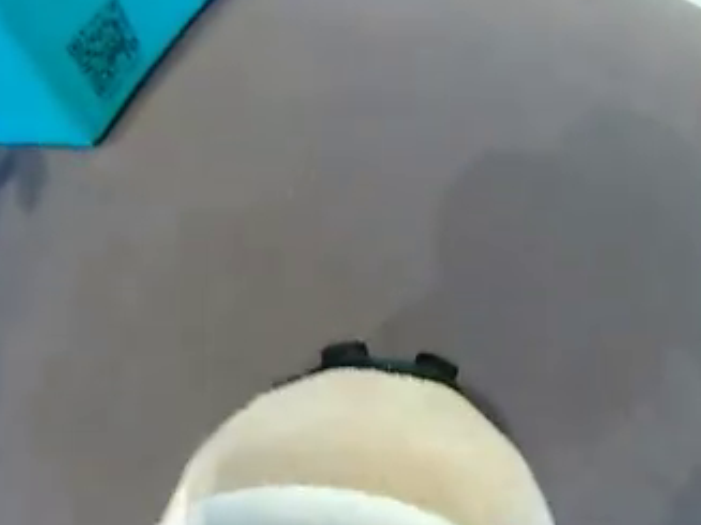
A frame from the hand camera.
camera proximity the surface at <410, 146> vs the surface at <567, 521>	The surface at <567, 521>.
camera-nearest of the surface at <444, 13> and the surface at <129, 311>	The surface at <129, 311>.
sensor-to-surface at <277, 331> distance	165 mm.
